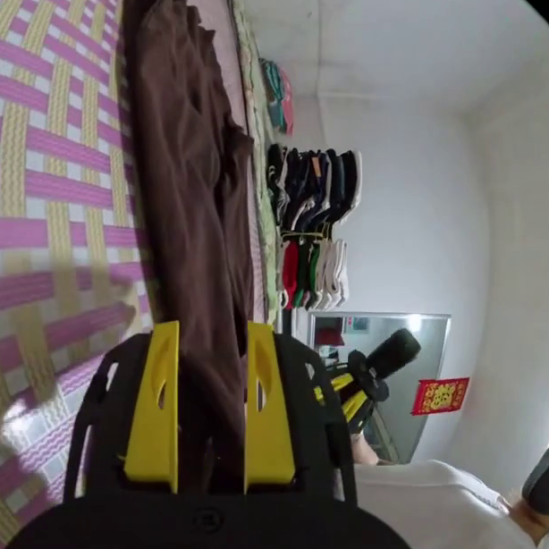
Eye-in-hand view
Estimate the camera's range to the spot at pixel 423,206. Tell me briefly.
That's 250 cm.

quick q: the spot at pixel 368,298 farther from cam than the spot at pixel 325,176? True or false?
true

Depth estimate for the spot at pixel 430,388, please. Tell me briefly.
It's 246 cm away.

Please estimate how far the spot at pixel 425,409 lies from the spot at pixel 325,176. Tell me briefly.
It's about 280 cm.

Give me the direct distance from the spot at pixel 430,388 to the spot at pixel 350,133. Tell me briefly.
The distance is about 287 cm.

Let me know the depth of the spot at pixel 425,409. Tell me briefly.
Around 247 cm.

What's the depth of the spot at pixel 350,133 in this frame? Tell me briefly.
Maybe 248 cm.

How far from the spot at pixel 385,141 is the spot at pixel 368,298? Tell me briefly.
~169 cm

